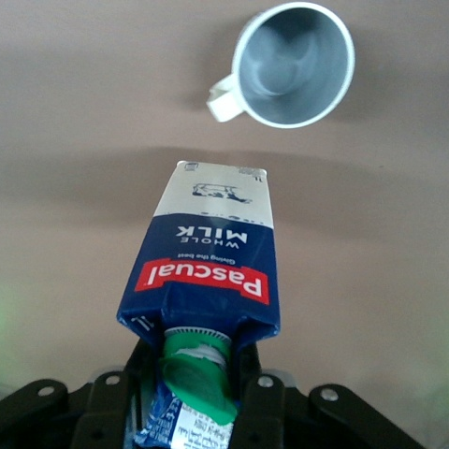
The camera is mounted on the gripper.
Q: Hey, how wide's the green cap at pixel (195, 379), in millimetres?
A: I'd estimate 23 millimetres.
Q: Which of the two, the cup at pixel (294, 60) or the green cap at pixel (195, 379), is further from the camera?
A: The cup is the more distant one.
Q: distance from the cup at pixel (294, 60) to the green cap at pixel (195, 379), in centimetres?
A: Estimated: 29.9 centimetres.
